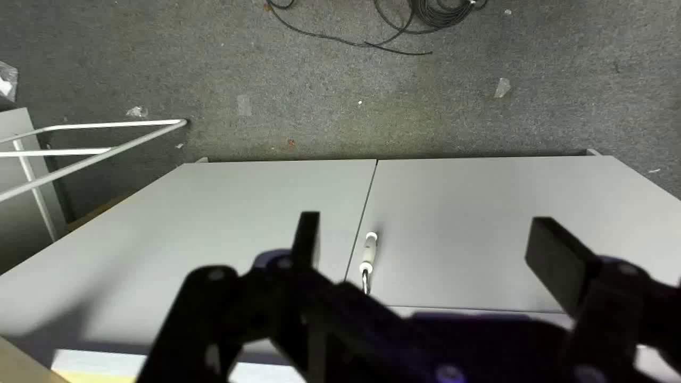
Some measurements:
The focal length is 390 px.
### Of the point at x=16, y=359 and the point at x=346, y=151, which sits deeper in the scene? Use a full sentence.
Of the point at x=16, y=359 and the point at x=346, y=151, the camera is farther from the point at x=346, y=151.

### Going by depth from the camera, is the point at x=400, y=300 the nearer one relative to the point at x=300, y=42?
Yes.

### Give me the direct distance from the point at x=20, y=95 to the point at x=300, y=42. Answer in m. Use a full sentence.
Between the point at x=20, y=95 and the point at x=300, y=42, the distance is 1.12 m.

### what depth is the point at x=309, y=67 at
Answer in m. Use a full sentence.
Measured from the camera, the point at x=309, y=67 is 1.25 m away.

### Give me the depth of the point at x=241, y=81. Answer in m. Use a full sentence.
Along the camera's viewing axis, the point at x=241, y=81 is 1.31 m out.

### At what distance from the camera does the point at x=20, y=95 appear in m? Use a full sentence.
The point at x=20, y=95 lies at roughly 1.48 m from the camera.

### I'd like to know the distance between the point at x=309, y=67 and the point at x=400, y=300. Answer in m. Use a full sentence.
The distance separating the point at x=309, y=67 and the point at x=400, y=300 is roughly 0.91 m.

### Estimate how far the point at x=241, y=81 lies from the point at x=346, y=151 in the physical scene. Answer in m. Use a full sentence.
Going straight from the point at x=346, y=151 to the point at x=241, y=81 covers 0.42 m.

